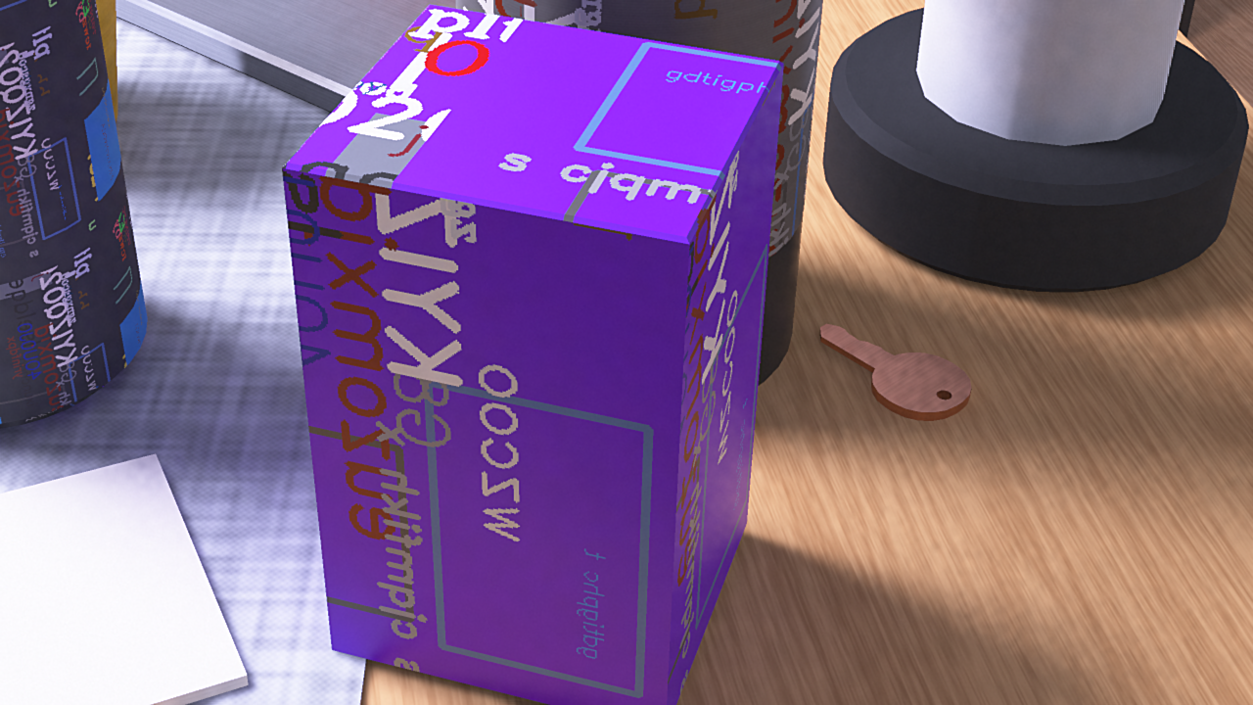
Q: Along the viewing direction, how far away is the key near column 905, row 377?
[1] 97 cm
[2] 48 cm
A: [2]
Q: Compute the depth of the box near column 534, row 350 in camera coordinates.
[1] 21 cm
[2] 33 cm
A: [2]
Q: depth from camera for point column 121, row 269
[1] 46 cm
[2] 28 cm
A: [1]
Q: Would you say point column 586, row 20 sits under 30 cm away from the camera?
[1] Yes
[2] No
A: [2]
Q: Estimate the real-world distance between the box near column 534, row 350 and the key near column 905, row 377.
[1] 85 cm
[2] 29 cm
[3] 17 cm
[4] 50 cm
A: [3]
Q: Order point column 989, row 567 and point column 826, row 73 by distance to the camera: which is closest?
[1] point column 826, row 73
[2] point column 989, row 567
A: [2]
